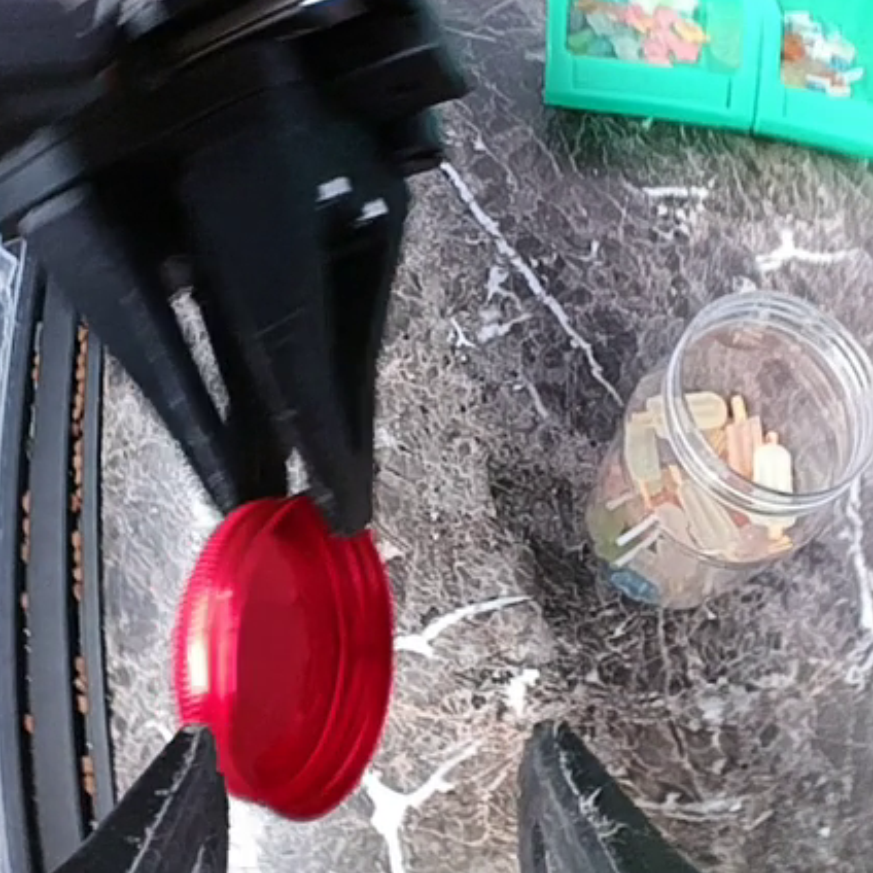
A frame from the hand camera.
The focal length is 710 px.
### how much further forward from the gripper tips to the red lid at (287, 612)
1.4 in

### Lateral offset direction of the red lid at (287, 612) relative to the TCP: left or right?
left

